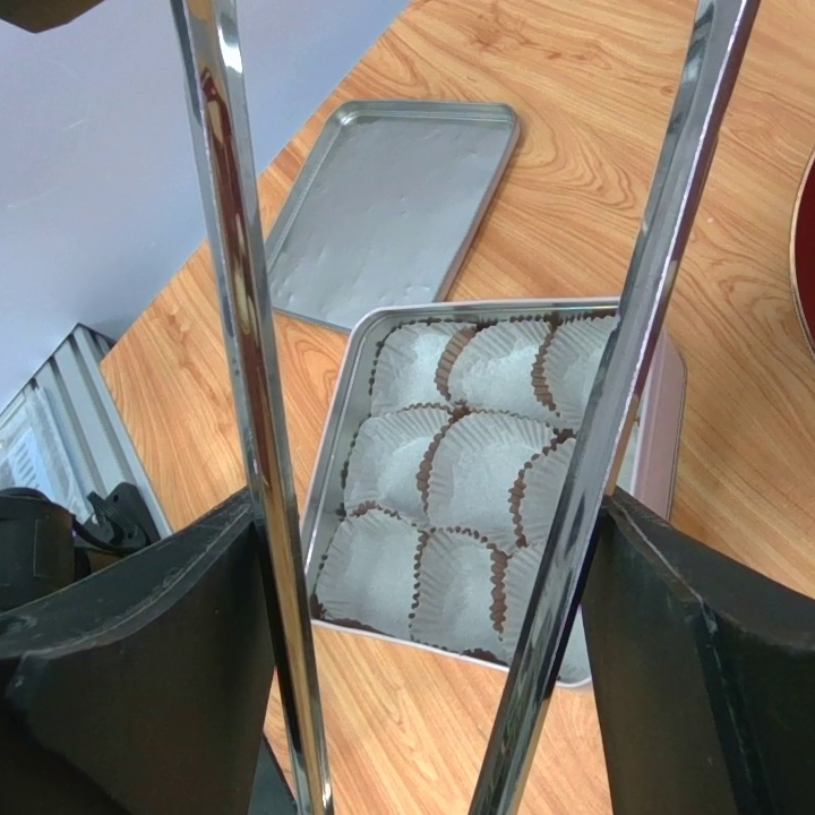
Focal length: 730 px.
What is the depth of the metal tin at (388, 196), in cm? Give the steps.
Physical size ≈ 18.9 cm
Endpoints: (329, 326), (433, 101)
Apparent size = sqrt((433 - 329)^2 + (326 - 101)^2) = 248 px
Distance = focal length * physical size / apparent size = 730 * 18.9 / 248 = 55.6 cm
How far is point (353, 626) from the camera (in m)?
0.38
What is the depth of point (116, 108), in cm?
59.8
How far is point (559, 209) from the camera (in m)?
0.46
